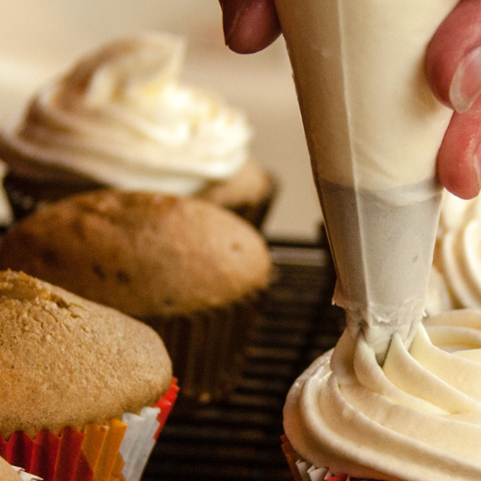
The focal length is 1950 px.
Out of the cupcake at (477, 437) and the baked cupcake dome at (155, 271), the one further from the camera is the baked cupcake dome.
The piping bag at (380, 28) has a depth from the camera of 33.1 cm.
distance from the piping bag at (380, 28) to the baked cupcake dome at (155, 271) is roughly 15.7 cm
